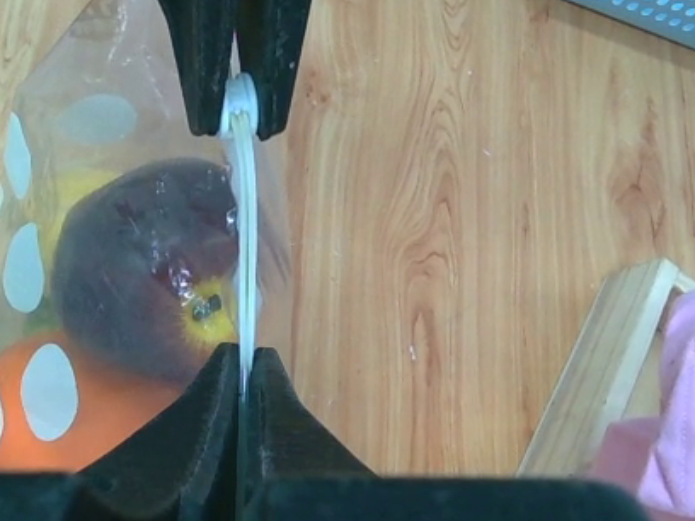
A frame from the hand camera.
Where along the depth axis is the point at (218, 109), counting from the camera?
5.9 inches
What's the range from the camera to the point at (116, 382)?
7.1 inches
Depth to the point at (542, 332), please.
18.9 inches
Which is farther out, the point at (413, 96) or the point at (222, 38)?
the point at (413, 96)
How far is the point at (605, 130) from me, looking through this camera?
22.1 inches
